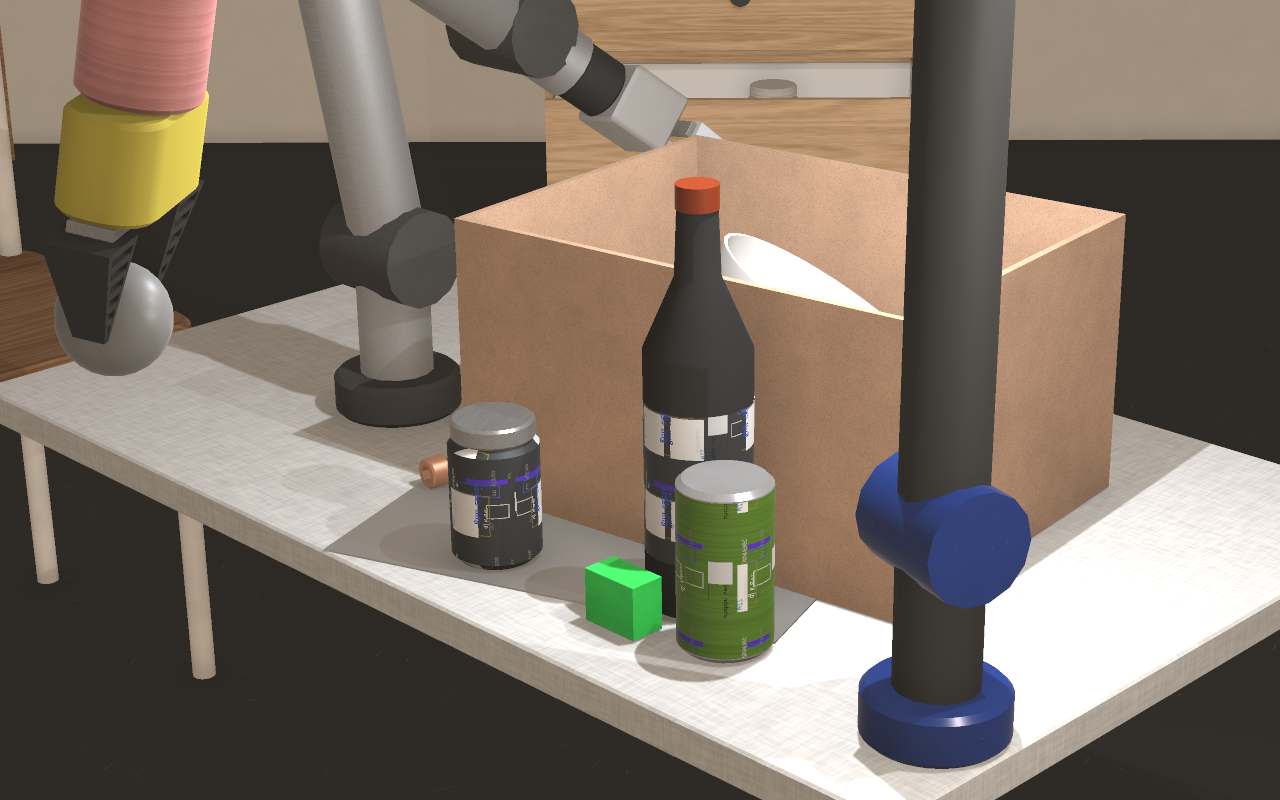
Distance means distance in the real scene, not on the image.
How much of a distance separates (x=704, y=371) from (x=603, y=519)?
0.240 metres

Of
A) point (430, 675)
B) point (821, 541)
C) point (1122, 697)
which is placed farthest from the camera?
point (430, 675)

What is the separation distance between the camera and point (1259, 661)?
9.582ft

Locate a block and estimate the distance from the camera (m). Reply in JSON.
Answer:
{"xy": [623, 598], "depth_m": 1.598}

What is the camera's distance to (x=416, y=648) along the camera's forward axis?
2.984 metres

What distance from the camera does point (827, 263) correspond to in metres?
1.938

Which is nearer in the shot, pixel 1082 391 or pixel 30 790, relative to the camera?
pixel 1082 391

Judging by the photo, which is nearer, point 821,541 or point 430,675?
point 821,541

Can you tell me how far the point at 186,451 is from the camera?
1.936 metres

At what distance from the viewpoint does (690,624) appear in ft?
5.144

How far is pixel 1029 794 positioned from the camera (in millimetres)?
2632

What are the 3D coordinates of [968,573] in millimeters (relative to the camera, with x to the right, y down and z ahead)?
(194, 103, 1400)

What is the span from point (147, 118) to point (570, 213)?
0.812 metres

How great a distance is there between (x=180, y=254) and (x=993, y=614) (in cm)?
314.5

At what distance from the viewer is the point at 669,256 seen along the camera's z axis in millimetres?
1990

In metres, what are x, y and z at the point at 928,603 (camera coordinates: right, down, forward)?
(0.173, 0.122, 1.422)

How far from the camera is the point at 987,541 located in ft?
4.590

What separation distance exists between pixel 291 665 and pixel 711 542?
1507mm

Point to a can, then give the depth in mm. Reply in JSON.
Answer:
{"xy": [725, 560], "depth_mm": 1540}
